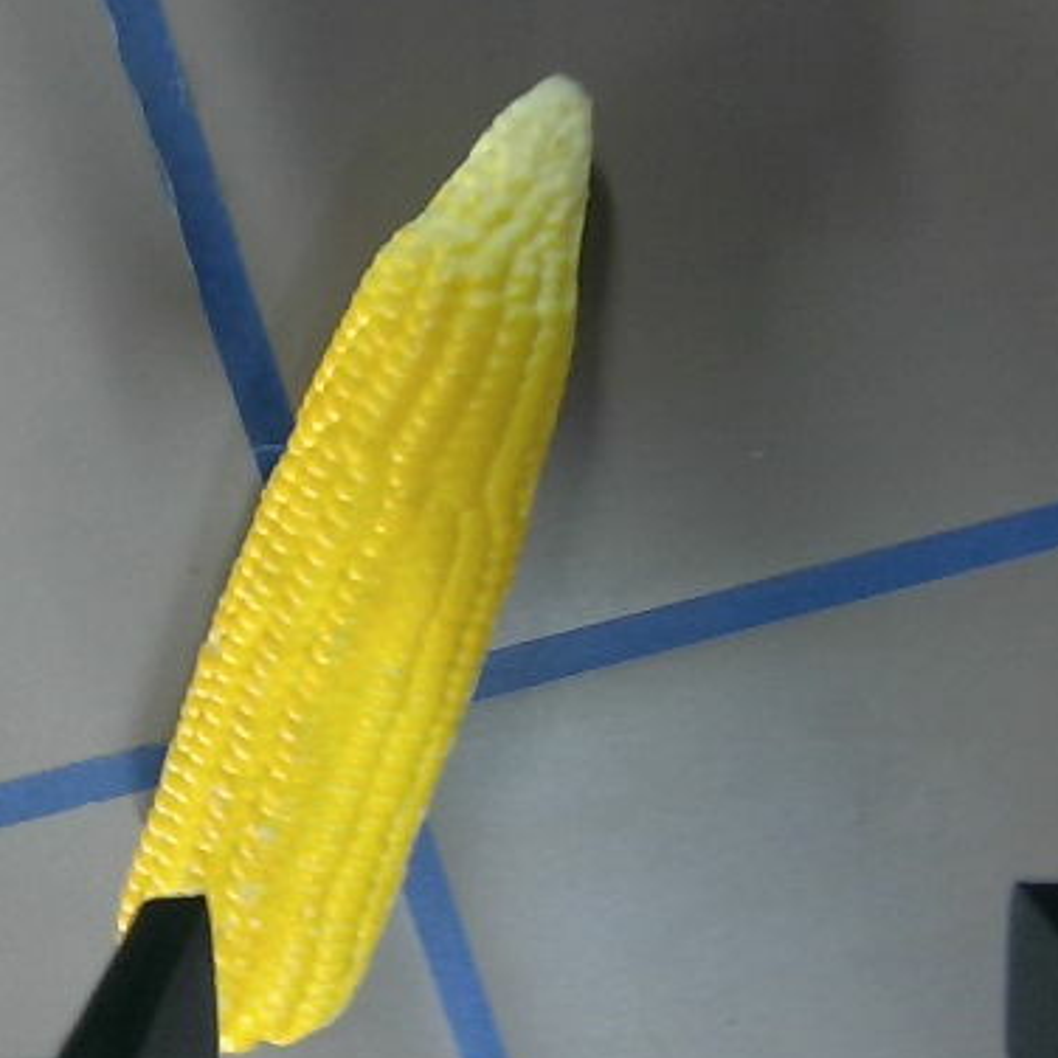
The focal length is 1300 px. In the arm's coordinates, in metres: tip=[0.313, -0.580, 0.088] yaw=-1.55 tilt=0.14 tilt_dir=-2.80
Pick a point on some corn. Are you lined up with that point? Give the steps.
Corn: pixel (353, 628)
Where the gripper would land: (539, 598)
Gap right in the picture: about -0.035 m
Gap up in the picture: about 0.013 m (as if seen from straight overhead; perspective puts the point's pixel below the landing spot)
Picture right, in the arm's axes = (cos(yaw), sin(yaw)) = (cos(-1.55), sin(-1.55)) = (0.021, -1.000)
Picture up, in the arm's axes = (-sin(yaw), cos(yaw)) = (1.000, 0.021)
Move = gap right * picture right + gap up * picture up = -0.035 * (0.021, -1.000) + 0.013 * (1.000, 0.021) = (0.012, 0.035) m
Goal = tip + move = (0.313, -0.580) + (0.012, 0.035) = (0.325, -0.545) m
Length of the move = sqrt(0.012^2 + 0.035^2) = 0.037 m
Lined up (within 0.02 m)? 0.037 >= 0.02, so no
